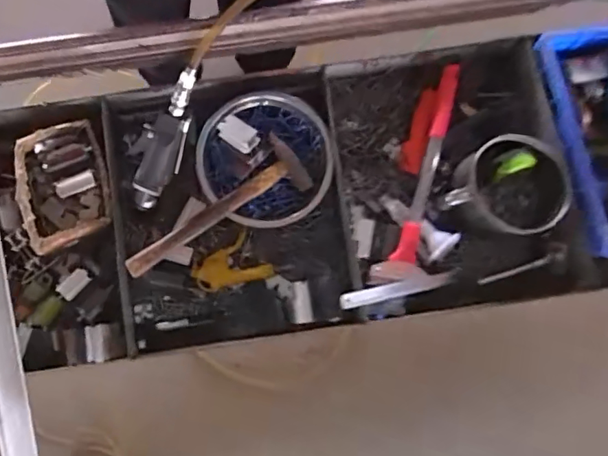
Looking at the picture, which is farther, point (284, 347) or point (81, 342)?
point (284, 347)

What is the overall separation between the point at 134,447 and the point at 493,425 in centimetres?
82.5

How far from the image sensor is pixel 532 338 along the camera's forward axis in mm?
1183

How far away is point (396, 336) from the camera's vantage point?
1292 mm

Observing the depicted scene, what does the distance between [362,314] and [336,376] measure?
593mm

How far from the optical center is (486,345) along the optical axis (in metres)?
1.21

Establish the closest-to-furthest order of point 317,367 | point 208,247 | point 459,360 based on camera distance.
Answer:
point 208,247 → point 459,360 → point 317,367

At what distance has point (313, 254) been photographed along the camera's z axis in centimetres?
83.3

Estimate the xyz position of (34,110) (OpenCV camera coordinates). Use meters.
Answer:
(-0.414, -0.181, 0.730)

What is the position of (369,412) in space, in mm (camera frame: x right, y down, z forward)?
(143, 423, 1244)

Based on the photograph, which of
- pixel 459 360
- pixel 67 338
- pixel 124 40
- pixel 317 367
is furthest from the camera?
pixel 317 367

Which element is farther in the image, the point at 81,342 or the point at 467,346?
the point at 467,346

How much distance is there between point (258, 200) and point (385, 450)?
2.299 feet

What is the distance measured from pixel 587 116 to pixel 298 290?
20.10 inches

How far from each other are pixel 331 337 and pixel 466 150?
67.4cm

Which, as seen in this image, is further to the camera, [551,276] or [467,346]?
[467,346]

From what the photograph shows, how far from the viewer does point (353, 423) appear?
49.20 inches

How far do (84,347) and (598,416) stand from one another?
3.021 ft

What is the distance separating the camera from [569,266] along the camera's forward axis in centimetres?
84.0

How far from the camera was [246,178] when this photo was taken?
2.534 ft

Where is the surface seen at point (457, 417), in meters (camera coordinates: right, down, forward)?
(0.312, 0.395, 1.160)

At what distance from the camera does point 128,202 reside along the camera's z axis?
79.9 cm

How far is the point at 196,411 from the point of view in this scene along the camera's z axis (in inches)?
52.27
